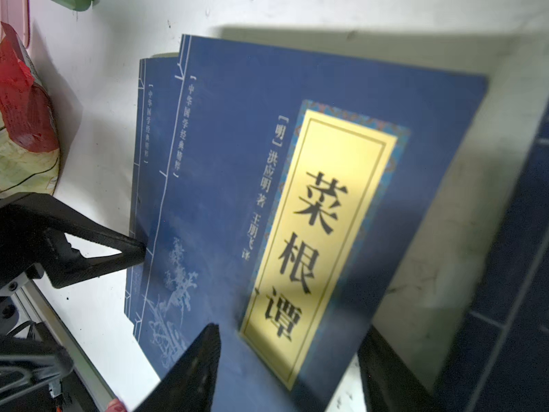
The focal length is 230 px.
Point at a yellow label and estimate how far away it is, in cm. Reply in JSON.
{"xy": [341, 155], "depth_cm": 7.2}
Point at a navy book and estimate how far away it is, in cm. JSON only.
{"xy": [298, 165], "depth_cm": 8.1}
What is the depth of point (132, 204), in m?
0.173
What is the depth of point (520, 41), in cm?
6.6
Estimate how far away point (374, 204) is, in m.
0.067
